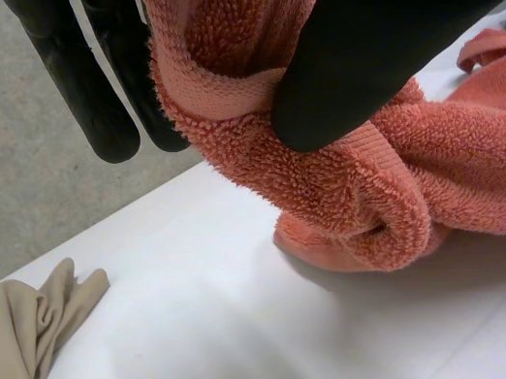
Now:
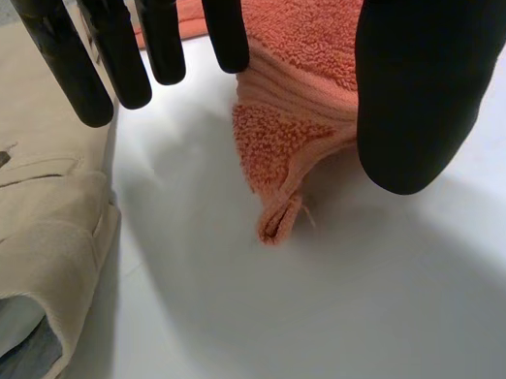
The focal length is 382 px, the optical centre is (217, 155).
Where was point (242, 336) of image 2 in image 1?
out of view
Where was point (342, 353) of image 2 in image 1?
out of view
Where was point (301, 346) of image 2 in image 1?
out of view
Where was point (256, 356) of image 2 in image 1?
out of view
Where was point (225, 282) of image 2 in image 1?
out of view
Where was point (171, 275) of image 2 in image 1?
out of view
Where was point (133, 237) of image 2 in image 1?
out of view
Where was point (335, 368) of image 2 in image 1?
out of view
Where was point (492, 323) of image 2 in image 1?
out of view
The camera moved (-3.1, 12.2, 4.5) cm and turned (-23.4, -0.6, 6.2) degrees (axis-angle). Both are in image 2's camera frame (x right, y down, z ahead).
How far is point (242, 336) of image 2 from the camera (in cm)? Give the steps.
Match in image 1: out of view, so can't triangulate
Depth ≈ 13.7 cm
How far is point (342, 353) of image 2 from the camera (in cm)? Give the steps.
Match in image 1: out of view, so can't triangulate
Depth ≈ 12.5 cm
